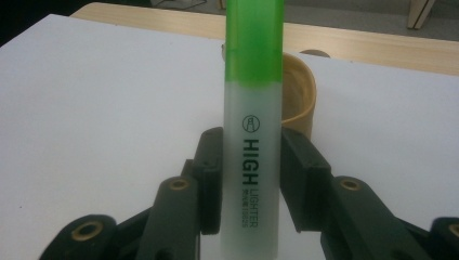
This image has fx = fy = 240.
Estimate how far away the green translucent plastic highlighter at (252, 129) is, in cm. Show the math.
Physical size ≈ 2.0 cm
Opposite edges: (224, 129), (279, 130)
Apparent size = √((279 − 224)² + (130 − 129)²) = 55 px
Distance from the camera = focal length × physical size / apparent size = 240 × 2.0 / 55 = 8.7 cm
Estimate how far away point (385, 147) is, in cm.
21.7
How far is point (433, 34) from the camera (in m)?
1.279
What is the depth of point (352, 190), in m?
0.066
